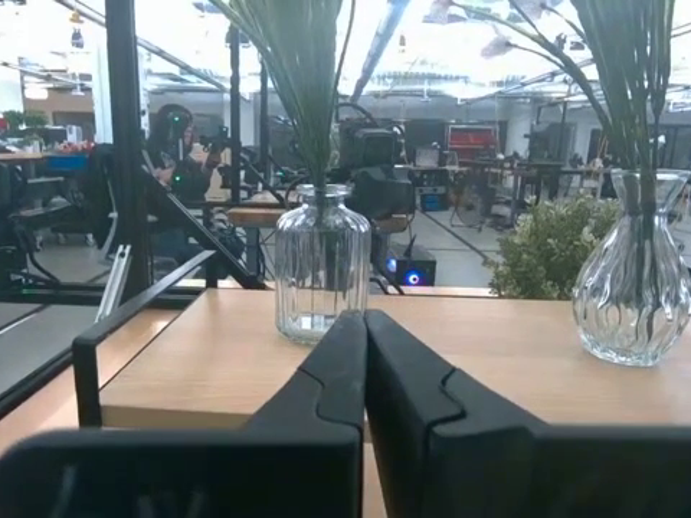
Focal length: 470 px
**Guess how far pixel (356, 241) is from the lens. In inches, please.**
11.0in.

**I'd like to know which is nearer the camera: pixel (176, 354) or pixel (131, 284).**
Pixel (176, 354).

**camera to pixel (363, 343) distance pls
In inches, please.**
3.4in.

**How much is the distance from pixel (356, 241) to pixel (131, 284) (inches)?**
23.0in.

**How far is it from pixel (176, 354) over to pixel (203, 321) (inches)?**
2.1in.

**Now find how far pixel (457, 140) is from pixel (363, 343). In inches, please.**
182.8in.

